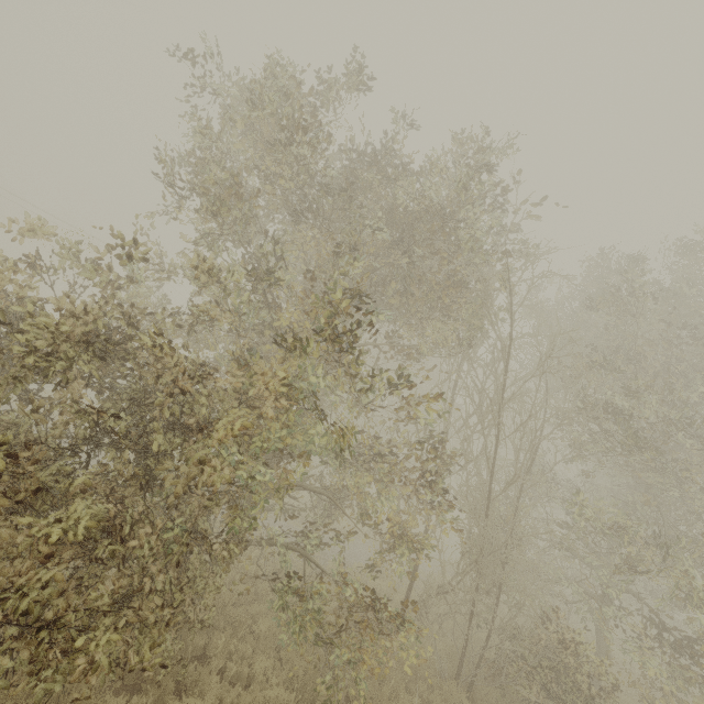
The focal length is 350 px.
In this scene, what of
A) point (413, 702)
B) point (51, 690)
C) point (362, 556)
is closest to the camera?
point (51, 690)

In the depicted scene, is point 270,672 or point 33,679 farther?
point 270,672

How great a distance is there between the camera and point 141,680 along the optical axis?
19.5 feet

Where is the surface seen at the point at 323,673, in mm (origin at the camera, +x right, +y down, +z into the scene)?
(-629, 7213, 7891)

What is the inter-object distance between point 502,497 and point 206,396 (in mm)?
12664

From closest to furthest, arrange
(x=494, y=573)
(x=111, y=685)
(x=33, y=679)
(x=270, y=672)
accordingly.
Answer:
(x=33, y=679) → (x=111, y=685) → (x=270, y=672) → (x=494, y=573)

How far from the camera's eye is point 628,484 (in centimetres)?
1324

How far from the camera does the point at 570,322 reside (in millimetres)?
14805

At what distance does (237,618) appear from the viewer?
24.9 feet

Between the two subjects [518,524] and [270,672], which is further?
[518,524]

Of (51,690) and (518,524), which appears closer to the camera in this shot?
(51,690)

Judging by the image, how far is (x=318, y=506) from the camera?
11.2 m

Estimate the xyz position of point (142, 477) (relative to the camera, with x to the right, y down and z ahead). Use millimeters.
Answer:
(-2763, 1660, 4641)

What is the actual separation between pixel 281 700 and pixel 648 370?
1246cm

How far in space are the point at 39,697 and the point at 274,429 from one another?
11.4ft

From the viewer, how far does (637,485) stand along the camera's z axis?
1270cm

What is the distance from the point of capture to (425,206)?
7176 millimetres

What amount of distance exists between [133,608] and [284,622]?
3346 millimetres

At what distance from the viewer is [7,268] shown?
5.08m

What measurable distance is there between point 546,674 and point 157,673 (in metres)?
8.45

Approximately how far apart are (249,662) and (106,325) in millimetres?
7389

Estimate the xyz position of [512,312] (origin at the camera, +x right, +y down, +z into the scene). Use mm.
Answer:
(3263, -796, 7176)

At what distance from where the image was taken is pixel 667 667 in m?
8.54
